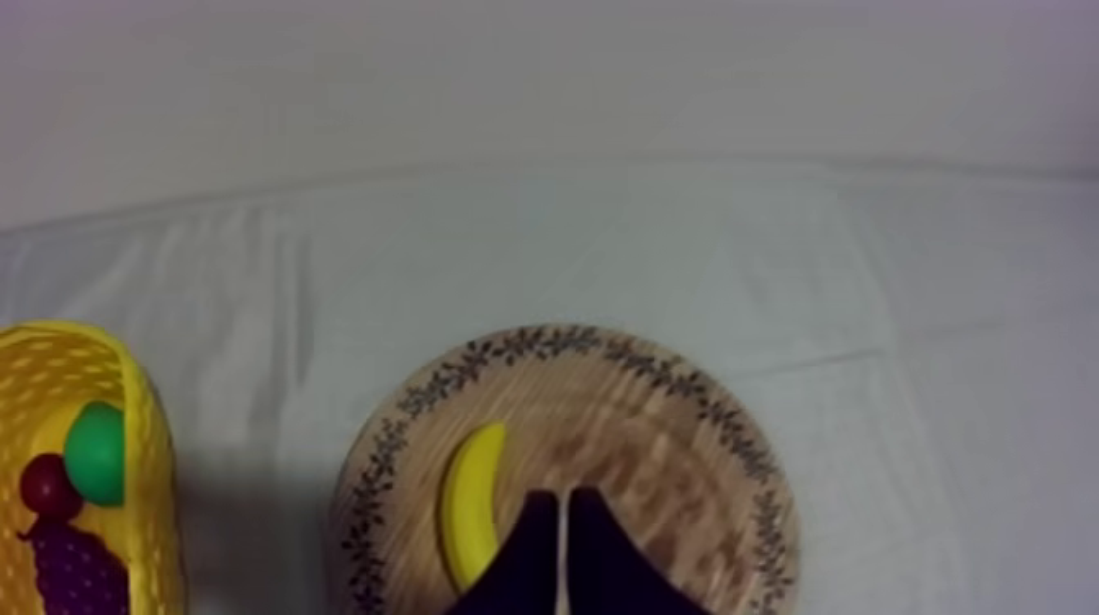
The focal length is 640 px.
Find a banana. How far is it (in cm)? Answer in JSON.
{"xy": [466, 525], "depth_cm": 40.7}
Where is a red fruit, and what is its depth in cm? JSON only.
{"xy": [51, 498], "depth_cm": 34.6}
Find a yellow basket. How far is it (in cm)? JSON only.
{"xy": [71, 368], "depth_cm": 36.8}
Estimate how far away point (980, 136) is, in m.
0.616
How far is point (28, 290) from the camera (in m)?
0.433
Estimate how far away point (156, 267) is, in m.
0.470
